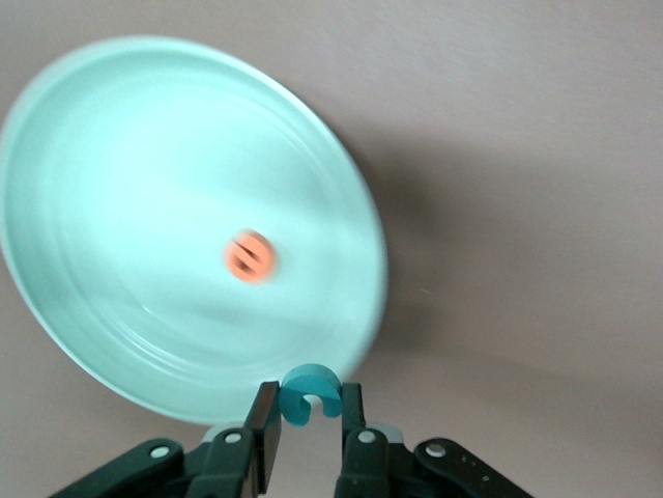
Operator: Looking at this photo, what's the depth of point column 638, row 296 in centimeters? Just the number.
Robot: 19.7
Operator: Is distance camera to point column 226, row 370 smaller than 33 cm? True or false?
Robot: true
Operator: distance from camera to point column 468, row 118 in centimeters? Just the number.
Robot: 17.8
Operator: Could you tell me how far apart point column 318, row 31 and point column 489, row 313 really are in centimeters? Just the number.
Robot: 16.0
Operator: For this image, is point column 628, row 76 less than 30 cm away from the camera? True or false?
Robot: true
